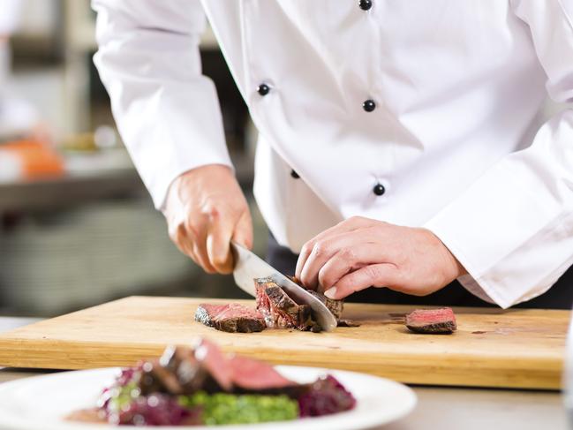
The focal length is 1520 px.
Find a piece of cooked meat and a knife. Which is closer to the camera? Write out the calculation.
Piece of cooked meat: at (212, 373), depth ≈ 95.0 cm
Knife: at (267, 270), depth ≈ 135.3 cm
Depths: 95.0 < 135.3
Closer to the camera: piece of cooked meat
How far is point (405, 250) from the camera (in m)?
1.29
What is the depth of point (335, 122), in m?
1.42
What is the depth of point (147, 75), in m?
1.59
